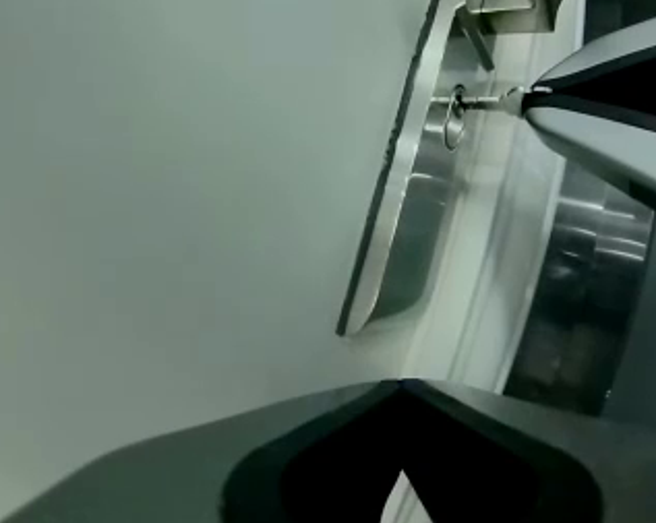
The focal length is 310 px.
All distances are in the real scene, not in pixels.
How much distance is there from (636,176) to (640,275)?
0.519 metres

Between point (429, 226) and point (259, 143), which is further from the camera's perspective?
point (429, 226)

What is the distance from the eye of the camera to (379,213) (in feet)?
0.468

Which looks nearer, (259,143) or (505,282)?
(259,143)

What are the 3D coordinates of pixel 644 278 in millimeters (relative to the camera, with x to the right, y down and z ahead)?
(542, 45, 374)

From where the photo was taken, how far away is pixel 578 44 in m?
0.212

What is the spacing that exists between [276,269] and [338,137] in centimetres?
5.6

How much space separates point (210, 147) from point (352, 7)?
8.0 cm

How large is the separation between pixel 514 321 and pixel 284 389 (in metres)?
0.205

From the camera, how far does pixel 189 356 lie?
0.099 m

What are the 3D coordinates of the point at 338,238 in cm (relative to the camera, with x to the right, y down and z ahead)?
(0.4, -1.0, 13.4)

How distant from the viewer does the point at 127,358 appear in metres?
0.084

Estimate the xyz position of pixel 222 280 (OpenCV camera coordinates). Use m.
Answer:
(-0.034, 0.006, 0.101)

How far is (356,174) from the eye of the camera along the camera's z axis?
131 mm

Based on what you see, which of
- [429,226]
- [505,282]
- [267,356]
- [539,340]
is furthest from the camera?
[539,340]

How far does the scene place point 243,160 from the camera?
0.094 metres

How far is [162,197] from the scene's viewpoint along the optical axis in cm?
8.1

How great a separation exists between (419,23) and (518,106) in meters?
0.067

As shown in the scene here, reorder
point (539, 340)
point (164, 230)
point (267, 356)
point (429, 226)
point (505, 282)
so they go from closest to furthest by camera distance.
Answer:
point (164, 230)
point (267, 356)
point (429, 226)
point (505, 282)
point (539, 340)

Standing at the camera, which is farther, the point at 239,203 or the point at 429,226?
the point at 429,226

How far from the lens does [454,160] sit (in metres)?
0.164

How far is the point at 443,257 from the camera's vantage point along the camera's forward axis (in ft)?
0.639

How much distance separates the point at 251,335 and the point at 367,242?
0.066 m
